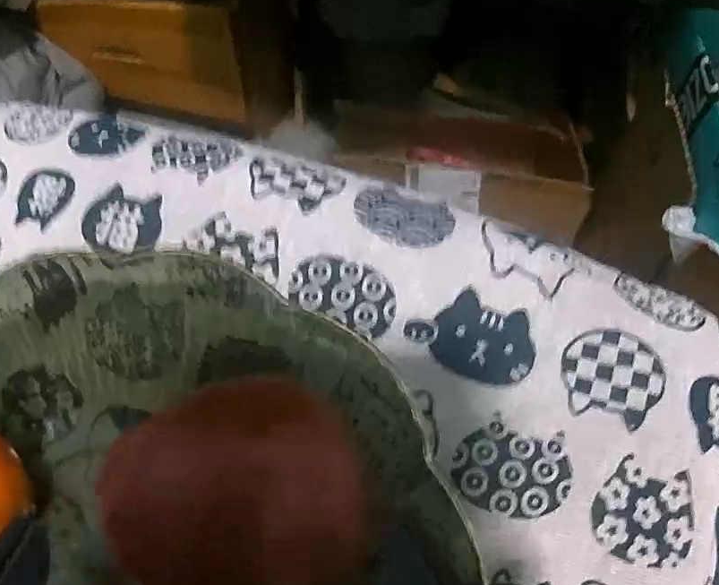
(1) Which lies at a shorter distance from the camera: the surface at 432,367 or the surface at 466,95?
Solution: The surface at 432,367
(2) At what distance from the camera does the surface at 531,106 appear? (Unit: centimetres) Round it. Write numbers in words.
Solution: Sixty-two centimetres
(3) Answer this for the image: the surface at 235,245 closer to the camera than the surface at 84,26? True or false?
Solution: True
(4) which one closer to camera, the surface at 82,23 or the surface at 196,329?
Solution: The surface at 196,329
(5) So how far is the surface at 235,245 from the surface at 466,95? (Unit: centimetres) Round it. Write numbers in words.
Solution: Fifty-three centimetres
